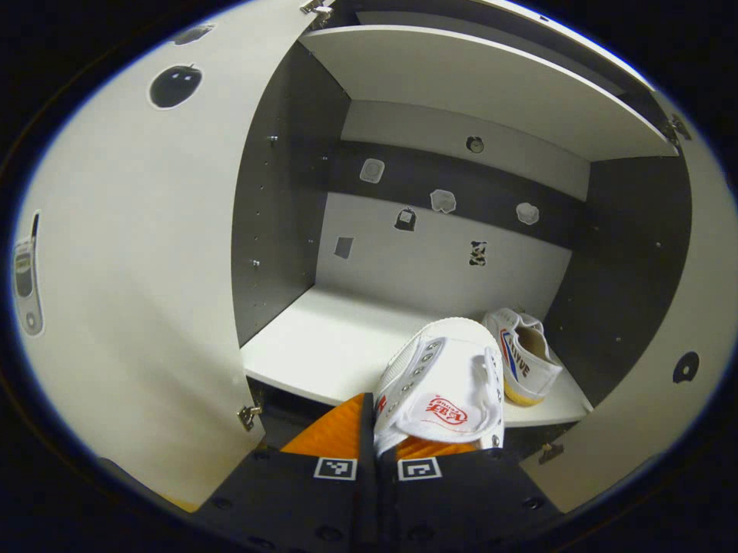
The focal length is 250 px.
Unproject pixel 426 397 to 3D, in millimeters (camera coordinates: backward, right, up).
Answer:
(-106, 28, -68)

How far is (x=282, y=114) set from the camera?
19.9cm

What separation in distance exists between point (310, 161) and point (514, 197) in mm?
349

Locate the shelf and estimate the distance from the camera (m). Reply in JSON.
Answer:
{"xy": [557, 408], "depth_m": 0.211}

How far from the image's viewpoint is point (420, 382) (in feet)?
0.377

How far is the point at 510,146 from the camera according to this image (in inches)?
13.01

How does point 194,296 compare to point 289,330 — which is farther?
point 289,330

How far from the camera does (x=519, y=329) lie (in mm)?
295

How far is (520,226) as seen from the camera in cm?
38.0

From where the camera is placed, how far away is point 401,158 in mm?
375

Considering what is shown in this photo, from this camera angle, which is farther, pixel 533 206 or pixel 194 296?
pixel 533 206

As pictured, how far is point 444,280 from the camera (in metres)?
0.441

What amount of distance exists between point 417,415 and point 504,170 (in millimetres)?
442

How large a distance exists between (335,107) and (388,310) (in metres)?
0.419

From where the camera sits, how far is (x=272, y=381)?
0.238m

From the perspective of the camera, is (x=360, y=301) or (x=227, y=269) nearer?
(x=227, y=269)

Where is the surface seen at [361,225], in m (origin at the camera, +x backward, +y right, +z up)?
(-0.428, -0.013, 0.103)

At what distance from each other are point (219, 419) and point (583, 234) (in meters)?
0.660
